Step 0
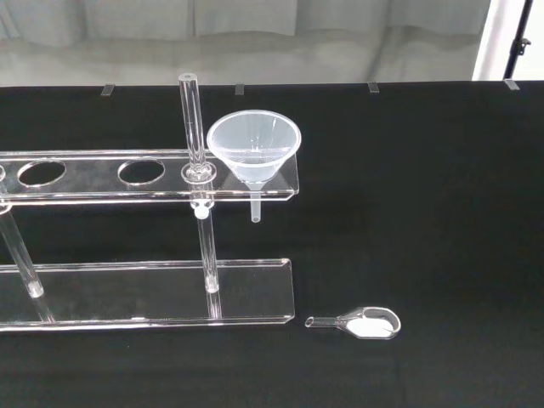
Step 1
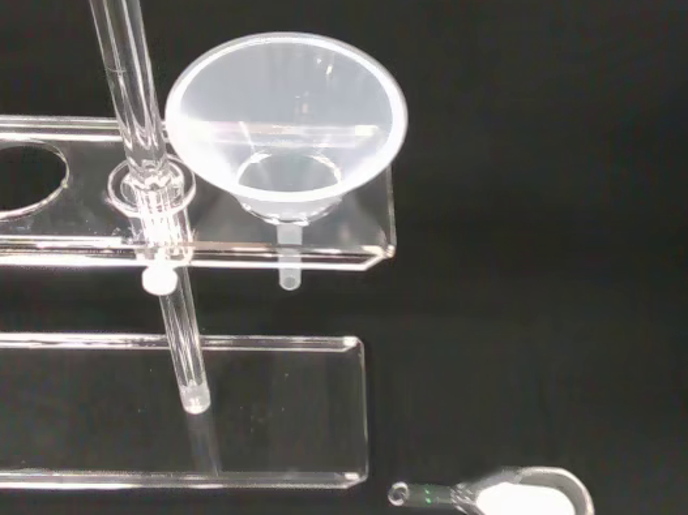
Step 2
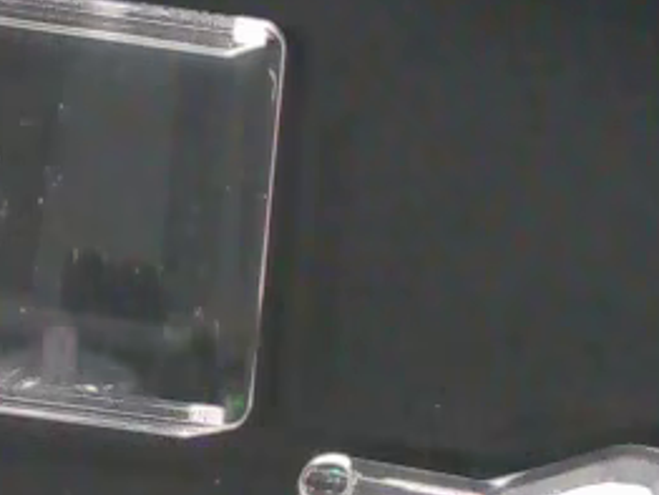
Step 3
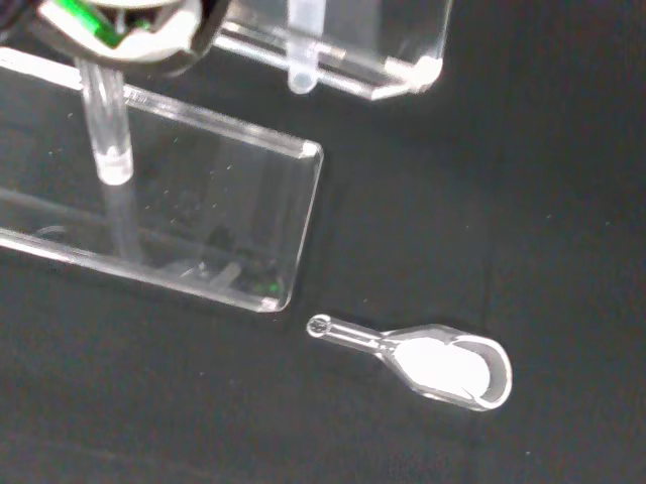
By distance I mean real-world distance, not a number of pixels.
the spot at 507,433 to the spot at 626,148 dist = 20.6cm.
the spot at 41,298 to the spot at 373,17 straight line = 21.3cm.
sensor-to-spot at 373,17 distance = 14.5cm.
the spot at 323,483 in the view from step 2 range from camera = 31.1cm.
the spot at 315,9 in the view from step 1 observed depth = 74.4cm.
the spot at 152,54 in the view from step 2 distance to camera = 34.2cm.
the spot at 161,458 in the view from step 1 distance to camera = 44.5cm.
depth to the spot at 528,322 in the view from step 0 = 60.7cm.
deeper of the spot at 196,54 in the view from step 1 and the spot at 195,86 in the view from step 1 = The spot at 196,54 in the view from step 1.
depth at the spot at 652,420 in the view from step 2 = 33.0cm.
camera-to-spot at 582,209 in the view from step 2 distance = 34.7cm.
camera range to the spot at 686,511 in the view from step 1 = 44.1cm.
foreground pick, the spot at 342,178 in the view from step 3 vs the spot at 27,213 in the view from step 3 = The spot at 27,213 in the view from step 3.
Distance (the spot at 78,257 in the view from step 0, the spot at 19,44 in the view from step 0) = 73.3cm.
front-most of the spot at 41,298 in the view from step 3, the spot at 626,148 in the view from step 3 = The spot at 41,298 in the view from step 3.
